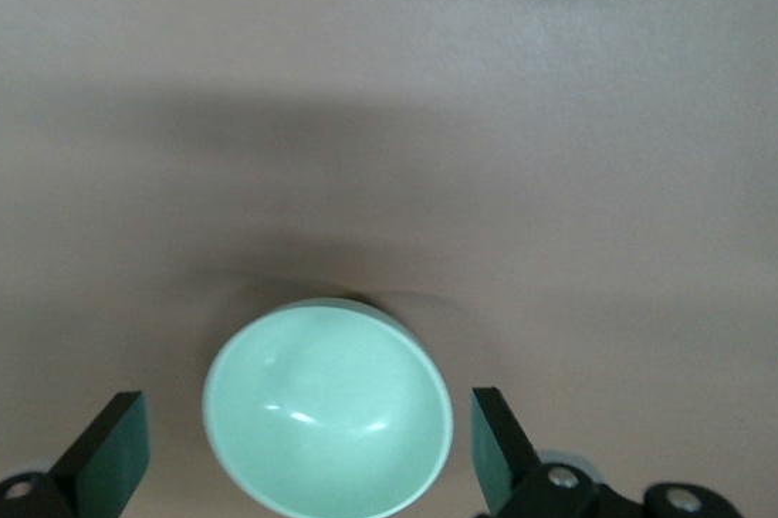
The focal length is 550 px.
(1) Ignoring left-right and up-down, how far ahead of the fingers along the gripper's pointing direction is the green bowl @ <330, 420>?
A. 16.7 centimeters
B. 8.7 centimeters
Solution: A
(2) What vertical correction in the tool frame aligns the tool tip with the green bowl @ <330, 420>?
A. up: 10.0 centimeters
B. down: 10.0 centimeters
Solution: B
